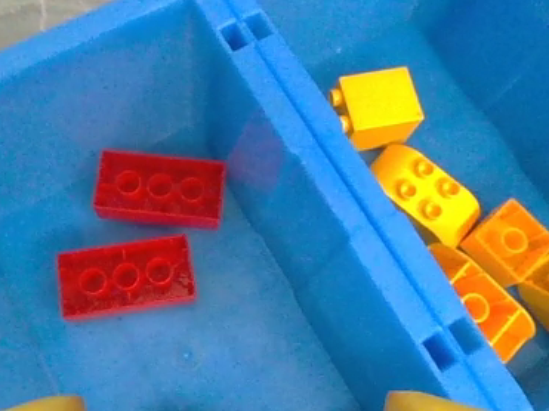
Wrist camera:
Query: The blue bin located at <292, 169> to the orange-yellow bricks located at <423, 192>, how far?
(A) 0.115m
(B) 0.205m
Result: A
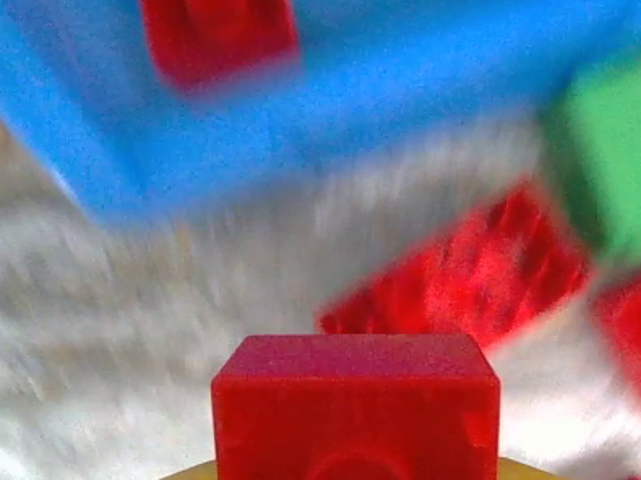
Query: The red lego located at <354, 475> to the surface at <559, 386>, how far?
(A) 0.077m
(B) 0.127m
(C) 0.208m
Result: B
